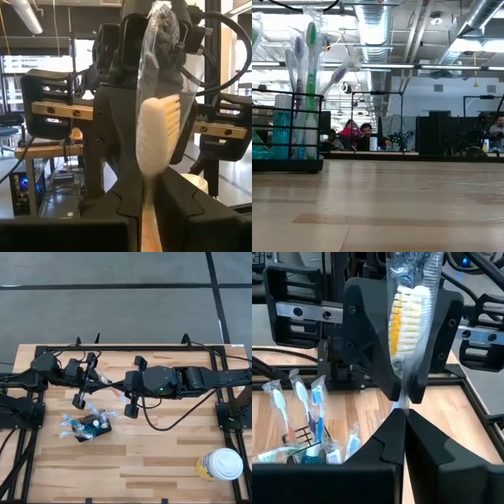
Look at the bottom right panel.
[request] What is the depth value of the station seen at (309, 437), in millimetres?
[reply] Maybe 405 mm.
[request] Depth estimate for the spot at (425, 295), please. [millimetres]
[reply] It's roughly 105 mm from the lens.
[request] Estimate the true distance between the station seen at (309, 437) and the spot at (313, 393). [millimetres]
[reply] They're about 93 mm apart.
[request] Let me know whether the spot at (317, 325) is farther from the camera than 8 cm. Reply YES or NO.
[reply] YES
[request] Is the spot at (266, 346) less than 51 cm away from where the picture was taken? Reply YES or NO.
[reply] NO
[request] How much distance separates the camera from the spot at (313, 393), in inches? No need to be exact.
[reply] The depth is 14 in.
